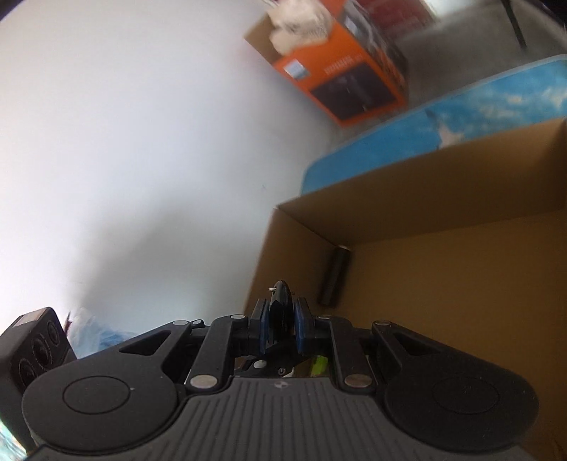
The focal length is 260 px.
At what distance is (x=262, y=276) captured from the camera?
271 mm

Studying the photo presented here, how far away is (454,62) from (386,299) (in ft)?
4.20

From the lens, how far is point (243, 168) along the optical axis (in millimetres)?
986

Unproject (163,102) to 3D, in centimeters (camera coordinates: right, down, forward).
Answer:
(-42.4, -50.4, 79.6)

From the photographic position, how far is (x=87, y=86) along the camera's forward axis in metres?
0.61

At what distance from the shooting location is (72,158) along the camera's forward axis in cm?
59.4

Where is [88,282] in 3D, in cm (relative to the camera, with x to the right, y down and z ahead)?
(-55.3, 11.6, 60.8)

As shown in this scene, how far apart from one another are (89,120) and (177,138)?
0.33 m

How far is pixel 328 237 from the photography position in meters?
0.29

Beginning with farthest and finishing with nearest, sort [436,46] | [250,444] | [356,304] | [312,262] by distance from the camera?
[436,46], [312,262], [356,304], [250,444]

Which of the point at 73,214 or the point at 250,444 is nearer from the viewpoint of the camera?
the point at 250,444

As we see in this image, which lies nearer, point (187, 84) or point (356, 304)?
point (356, 304)

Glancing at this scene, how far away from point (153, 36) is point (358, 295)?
3.944 feet

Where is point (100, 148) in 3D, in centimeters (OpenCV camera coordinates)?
(-56.9, -29.2, 65.4)

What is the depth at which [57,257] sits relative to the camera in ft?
1.82

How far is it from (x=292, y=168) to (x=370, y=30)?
76.5cm

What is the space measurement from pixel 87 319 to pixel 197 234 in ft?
1.48

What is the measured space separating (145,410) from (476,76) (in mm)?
1290

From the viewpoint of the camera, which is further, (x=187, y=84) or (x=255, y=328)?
(x=187, y=84)

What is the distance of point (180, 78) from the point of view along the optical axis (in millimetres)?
838

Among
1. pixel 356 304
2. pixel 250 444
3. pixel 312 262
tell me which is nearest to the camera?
pixel 250 444

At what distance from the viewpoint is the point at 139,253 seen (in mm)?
718

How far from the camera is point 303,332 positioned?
0.314 feet
